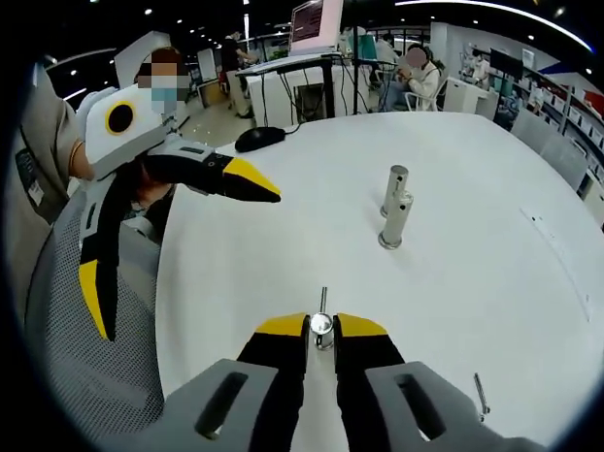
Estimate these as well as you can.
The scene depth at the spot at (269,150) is 38.2 centimeters.
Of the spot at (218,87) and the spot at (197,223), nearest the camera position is the spot at (197,223).
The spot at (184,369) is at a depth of 13.6 centimeters.
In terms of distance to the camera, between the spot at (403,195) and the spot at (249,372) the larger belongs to the spot at (403,195).
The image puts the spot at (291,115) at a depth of 177.8 centimeters.
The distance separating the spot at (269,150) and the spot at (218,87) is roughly 477.1 centimeters.
